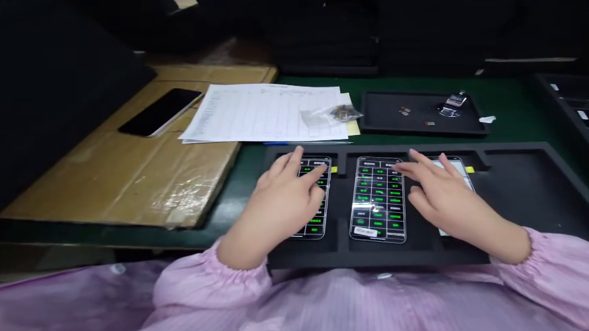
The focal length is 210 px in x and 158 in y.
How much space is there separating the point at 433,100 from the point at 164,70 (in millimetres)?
671

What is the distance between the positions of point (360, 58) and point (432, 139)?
322 millimetres

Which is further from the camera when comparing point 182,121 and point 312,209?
point 182,121

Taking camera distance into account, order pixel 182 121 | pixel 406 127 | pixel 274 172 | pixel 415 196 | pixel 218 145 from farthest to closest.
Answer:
pixel 182 121, pixel 218 145, pixel 406 127, pixel 274 172, pixel 415 196

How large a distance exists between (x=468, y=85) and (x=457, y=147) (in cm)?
26.7

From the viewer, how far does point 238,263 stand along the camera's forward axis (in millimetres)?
232

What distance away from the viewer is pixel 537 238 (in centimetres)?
17.5

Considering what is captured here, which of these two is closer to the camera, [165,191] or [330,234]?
[330,234]

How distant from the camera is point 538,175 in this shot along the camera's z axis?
0.270 metres

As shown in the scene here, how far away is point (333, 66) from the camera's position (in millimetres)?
489

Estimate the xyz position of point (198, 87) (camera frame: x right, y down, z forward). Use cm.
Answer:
(-21.3, -23.8, 52.2)

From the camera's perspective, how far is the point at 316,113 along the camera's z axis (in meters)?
0.437

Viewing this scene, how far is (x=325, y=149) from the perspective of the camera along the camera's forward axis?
357 mm

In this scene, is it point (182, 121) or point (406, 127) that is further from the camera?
point (182, 121)

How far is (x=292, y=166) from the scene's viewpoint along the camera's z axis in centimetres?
29.6

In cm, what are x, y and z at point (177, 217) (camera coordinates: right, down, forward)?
(-15.7, 9.1, 37.0)

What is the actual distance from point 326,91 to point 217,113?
239 mm

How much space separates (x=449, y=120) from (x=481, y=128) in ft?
0.198

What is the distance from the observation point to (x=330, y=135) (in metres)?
0.405

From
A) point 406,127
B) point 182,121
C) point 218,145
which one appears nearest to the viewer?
point 406,127

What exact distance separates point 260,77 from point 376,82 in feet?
0.925

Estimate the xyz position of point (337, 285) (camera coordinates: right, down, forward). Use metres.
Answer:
(0.047, 0.158, 0.237)

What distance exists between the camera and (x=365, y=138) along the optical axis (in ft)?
1.273
